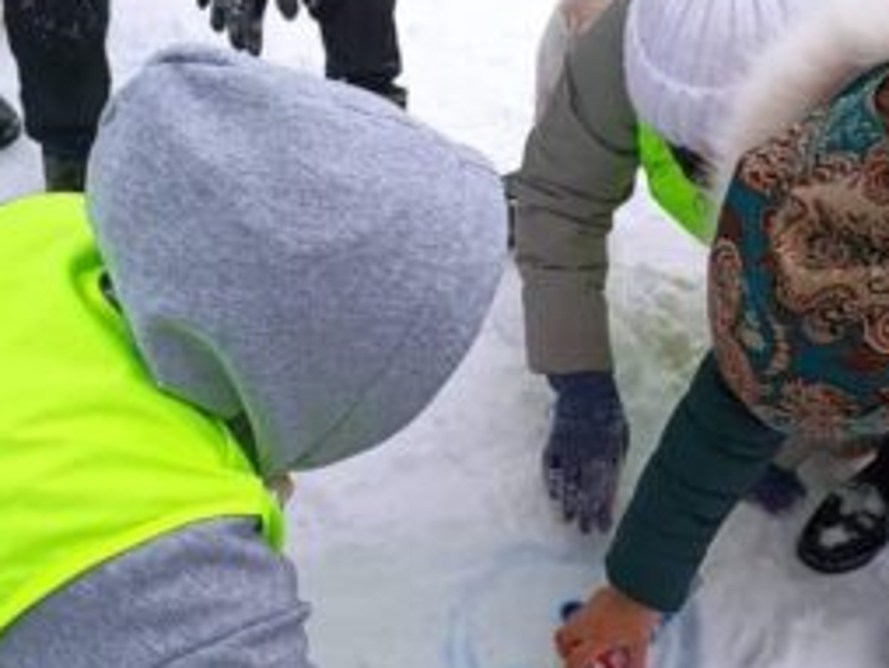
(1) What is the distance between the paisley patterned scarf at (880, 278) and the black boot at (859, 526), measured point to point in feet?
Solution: 2
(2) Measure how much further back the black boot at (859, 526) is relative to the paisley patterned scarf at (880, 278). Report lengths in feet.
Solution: 2
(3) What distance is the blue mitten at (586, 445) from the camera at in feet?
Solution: 6
